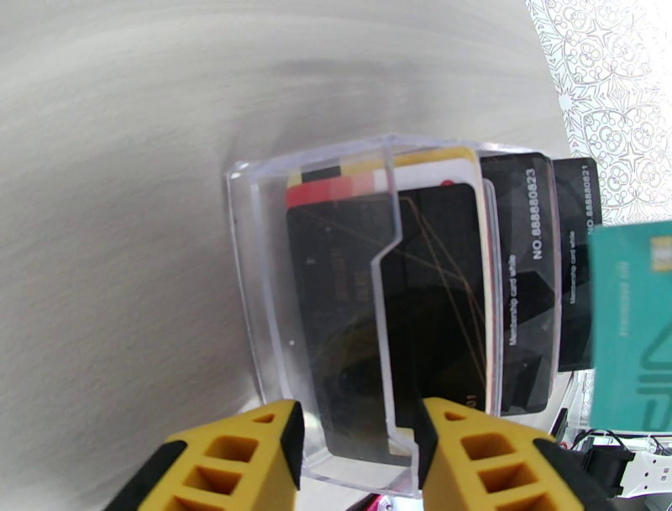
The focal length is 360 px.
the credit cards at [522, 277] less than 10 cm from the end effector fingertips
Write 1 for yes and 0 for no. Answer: 1
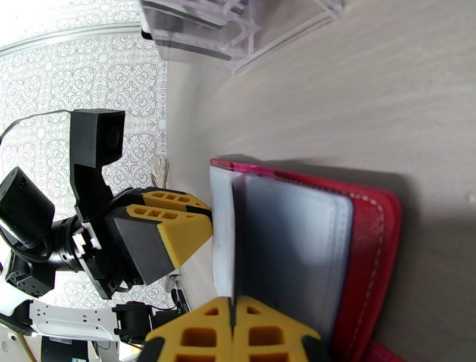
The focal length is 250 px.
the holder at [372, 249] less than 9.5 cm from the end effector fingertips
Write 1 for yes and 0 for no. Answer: 1
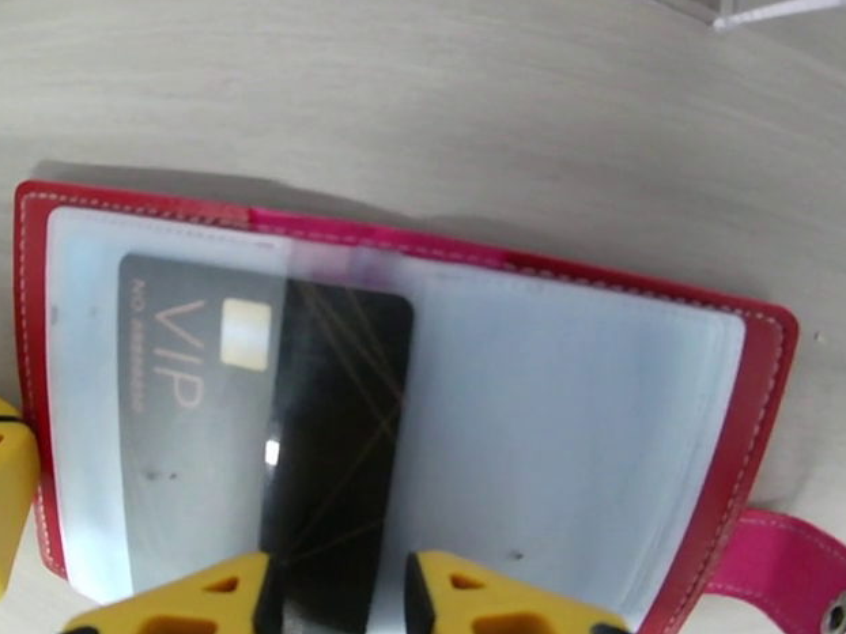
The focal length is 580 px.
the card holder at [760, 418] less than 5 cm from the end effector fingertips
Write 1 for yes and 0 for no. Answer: 0
